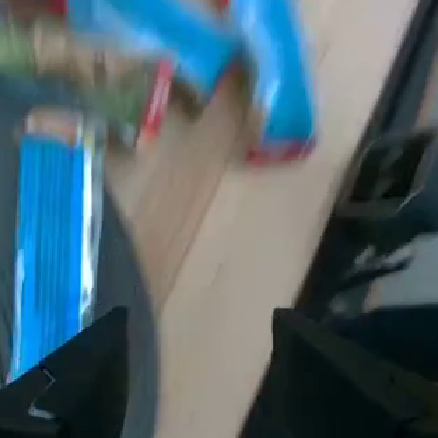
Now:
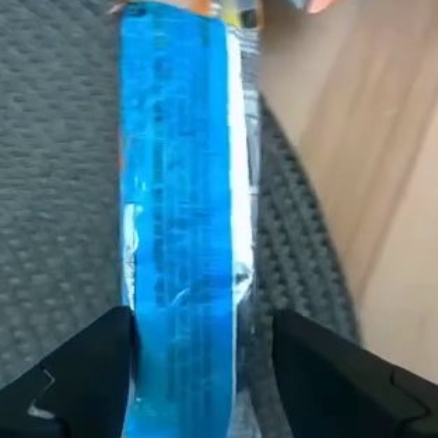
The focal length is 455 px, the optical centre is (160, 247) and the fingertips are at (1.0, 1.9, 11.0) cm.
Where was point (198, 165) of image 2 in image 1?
[62, 231]
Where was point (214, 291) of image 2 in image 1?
[69, 304]
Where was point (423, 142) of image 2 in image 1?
[201, 224]
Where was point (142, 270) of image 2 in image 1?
[27, 292]
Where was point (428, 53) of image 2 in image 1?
[207, 176]
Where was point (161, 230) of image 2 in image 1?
[39, 269]
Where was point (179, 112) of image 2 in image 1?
[52, 204]
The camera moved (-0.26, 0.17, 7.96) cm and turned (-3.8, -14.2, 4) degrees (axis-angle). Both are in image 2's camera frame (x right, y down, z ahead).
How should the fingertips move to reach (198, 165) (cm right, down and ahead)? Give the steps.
Match in image 1: (62, 231)
Lens distortion: small
Without the rotation = (62, 231) rotated by (3.8, 14.2, -4) degrees = (174, 204)
Shift in y = 204 − 165 = 39 px
Pixels from centre = 204 − 247 = -43 px
Depth = (focal length × move down − pixels from centre × move ahead) / shift = (455 × 0.17 − (-43) × 7.96) / 39 = (77.35 − (-342.28)) / 39 = 419.63 / 39 = 10.8 cm
Right of the camera = (x − centre x) × depth / focal length = (198 − 160) × 10.8 / 455 = 0.9 cm
Down from the camera = (y − centre y) × depth / focal length = (165 − 247) × 10.8 / 455 = -1.9 cm
Offset = (right, down, depth) − fingertips = (0.9, -1.9, 10.8) − (1.0, 1.9, 11.0) = (-0.1, -3.8, -0.2) cm
Between the fingers? no
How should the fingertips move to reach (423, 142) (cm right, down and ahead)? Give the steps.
Match in image 1: (201, 224)
Lens distortion: small
Without the rotation = (201, 224) rotated by (3.8, 14.2, -4) degrees = (317, 184)
Shift in x = 317 − 423 = -106 px
Pixels from centre = 317 − 160 = 157 px
Depth = (focal length × move right − pixels from centre × move ahead) / shift = (455 × (-0.26) − 157 × 7.96) / (-106) = (-118.3 − 1249.72) / (-106) = -1368.02 / (-106) = 12.9 cm
Right of the camera = (x − centre x) × depth / focal length = (423 − 160) × 12.9 / 455 = 7.5 cm
Down from the camera = (y − centre y) × depth / focal length = (142 − 247) × 12.9 / 455 = -3.0 cm
Offset = (right, down, depth) − fingertips = (7.5, -3.0, 12.9) − (1.0, 1.9, 11.0) = (6.5, -4.9, 1.9) cm
Between the fingers? no
